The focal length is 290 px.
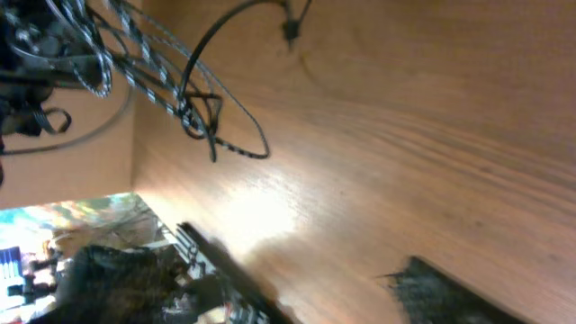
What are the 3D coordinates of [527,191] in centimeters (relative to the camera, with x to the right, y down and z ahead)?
(21.0, 2.6, 25.0)

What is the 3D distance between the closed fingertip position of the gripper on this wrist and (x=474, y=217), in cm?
26.1

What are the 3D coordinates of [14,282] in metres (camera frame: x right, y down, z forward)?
(-1.494, 0.669, 1.603)

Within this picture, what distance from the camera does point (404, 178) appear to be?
32.4cm

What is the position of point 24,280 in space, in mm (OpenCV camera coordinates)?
(-1455, 666, 1618)

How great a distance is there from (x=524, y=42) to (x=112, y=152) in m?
0.960

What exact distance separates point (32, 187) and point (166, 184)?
364 mm

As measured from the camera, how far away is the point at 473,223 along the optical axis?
28.0 centimetres

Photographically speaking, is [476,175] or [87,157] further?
[87,157]

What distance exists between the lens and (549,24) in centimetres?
23.5

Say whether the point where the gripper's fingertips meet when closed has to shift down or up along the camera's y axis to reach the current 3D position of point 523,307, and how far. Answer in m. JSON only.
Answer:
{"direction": "down", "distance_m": 0.095}

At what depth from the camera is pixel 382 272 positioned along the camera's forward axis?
349 mm

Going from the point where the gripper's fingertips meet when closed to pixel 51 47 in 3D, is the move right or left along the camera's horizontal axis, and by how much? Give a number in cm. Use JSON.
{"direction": "left", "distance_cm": 18.9}

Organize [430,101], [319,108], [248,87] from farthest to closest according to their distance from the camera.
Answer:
[248,87] > [319,108] > [430,101]

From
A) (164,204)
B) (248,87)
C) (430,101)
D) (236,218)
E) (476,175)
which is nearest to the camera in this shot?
(476,175)

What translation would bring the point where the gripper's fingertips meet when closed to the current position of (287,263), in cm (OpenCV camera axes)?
(0.4, 12.7, 36.6)

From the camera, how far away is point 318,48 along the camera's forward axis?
395mm

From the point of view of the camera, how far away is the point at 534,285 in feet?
0.825

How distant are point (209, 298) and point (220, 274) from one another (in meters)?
0.051

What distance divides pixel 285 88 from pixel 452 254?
0.302 metres

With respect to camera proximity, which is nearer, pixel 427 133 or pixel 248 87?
pixel 427 133

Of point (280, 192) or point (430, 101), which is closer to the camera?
point (430, 101)

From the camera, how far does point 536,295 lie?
9.88 inches

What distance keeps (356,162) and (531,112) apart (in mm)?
175

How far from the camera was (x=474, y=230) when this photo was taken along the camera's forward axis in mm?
280

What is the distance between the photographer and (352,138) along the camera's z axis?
36.8cm

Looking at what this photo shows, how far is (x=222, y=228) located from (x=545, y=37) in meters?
0.537
